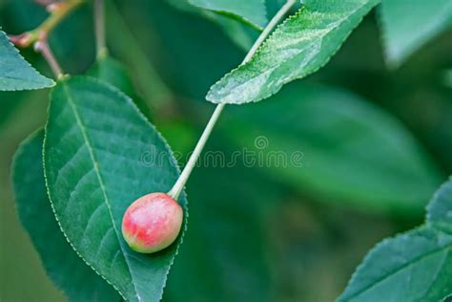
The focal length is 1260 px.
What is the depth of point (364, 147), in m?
0.351
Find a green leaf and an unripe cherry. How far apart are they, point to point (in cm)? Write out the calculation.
Green leaf: pixel (336, 148), depth ≈ 35.5 cm
Unripe cherry: pixel (152, 223), depth ≈ 22.5 cm
Difference across the image ≈ 4.6 cm
Depth difference = 35.5 − 22.5 = 13.0 cm
Distance = √(difference across the image² + depth difference²) = √(4.6² + 13.0²) = 13.8 cm
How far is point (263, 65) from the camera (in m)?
0.223
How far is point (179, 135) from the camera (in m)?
0.335
